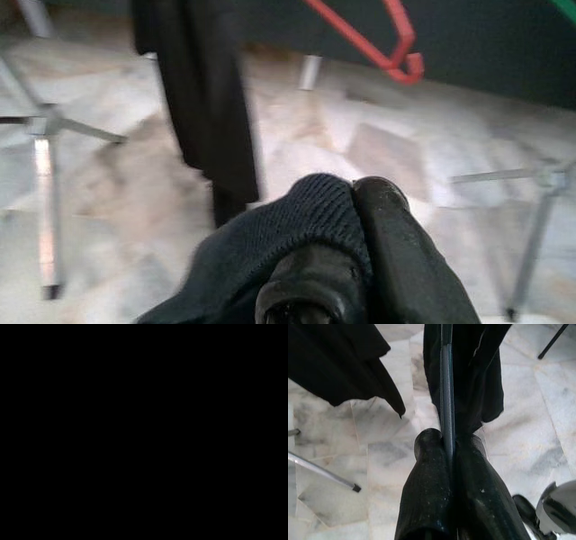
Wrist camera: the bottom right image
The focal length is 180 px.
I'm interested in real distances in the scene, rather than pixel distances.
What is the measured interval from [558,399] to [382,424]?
0.874 meters

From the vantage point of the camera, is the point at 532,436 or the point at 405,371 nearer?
the point at 532,436

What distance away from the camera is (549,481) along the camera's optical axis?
752 millimetres

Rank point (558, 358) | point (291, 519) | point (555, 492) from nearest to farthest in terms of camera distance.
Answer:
point (555, 492), point (291, 519), point (558, 358)

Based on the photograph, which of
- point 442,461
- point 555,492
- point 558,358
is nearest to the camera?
point 442,461

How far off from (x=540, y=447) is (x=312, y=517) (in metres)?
1.034

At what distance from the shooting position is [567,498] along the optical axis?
1.032 ft

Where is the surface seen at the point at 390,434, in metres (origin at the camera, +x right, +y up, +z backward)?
(-0.206, -0.012, -0.878)

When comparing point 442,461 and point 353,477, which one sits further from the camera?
point 353,477

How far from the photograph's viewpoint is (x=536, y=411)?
869 mm

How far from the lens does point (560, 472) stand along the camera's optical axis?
760 mm

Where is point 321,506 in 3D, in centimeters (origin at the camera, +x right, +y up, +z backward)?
(-48.7, -32.5, -78.4)

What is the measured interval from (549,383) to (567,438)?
0.977 feet

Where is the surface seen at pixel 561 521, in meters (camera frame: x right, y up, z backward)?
(0.236, -0.165, -0.335)

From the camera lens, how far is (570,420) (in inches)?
33.21

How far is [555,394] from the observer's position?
89.5 cm

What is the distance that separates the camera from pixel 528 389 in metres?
0.913

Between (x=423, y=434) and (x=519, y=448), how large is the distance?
0.818 m

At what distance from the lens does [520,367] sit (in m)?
0.961

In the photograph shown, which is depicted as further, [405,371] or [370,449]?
[405,371]

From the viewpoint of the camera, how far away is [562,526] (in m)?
0.336

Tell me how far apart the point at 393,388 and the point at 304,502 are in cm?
65.1

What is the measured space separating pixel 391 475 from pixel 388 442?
0.498 ft
